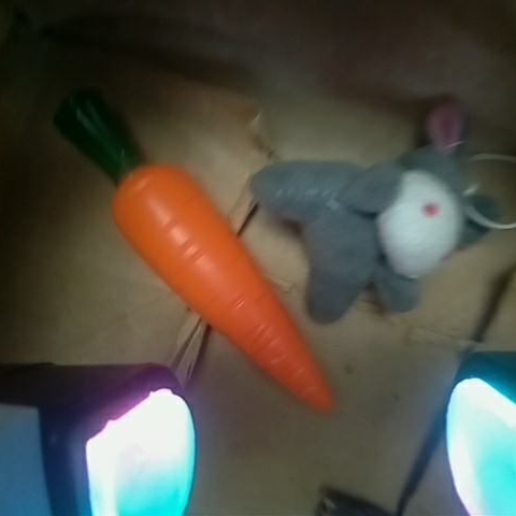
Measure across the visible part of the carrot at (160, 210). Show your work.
True size ≈ 12.6 cm
Edges: (64, 104), (332, 397)
Apparent size = √((332 − 64)² + (397 − 104)²) = 397 px
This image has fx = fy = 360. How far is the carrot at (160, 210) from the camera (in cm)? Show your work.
Distance from the camera = focal length × true size ÷ apparent size = 360 × 12.6 ÷ 397 = 11.4 cm
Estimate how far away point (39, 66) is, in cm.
11.8
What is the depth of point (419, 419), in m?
0.141
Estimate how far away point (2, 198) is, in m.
0.121
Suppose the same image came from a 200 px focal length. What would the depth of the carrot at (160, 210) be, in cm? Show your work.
Distance from the camera = focal length × true size ÷ apparent size = 200 × 12.6 ÷ 397 = 6.3 cm
